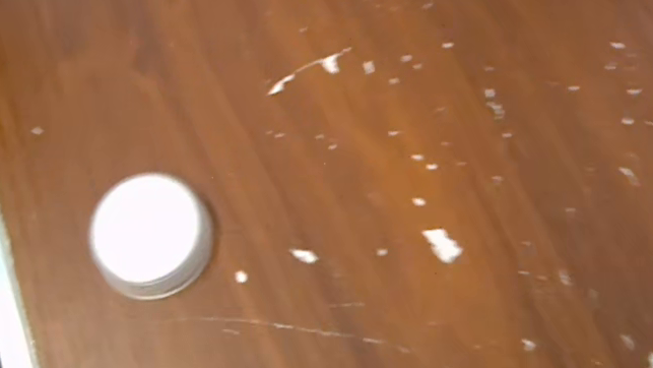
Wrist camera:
Operator: Teleop here, how wide is the white cap so I can set the jaws? Tell me briefly.
Robot: The white cap is roughly 40 mm across.
